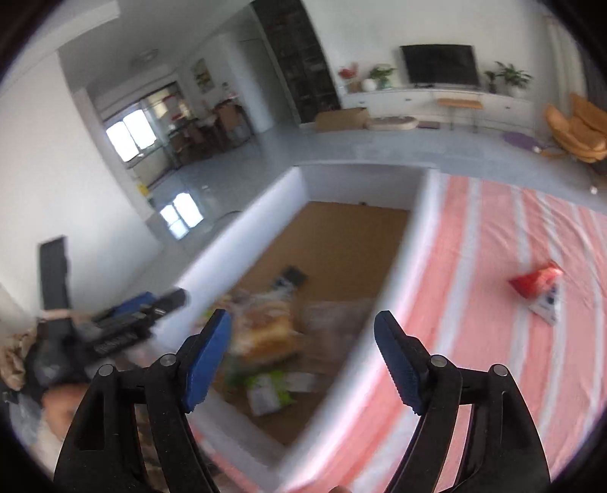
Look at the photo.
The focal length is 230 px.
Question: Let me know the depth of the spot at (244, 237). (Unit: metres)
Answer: about 0.407 m

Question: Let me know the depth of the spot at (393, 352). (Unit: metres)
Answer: about 0.085 m

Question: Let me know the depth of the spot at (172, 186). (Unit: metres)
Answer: about 3.583 m

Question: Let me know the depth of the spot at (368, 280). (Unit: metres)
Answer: about 0.331 m

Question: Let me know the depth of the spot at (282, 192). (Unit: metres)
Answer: about 0.463 m

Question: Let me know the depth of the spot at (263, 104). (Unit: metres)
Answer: about 3.601 m

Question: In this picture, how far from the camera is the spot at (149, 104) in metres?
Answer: about 3.502 m

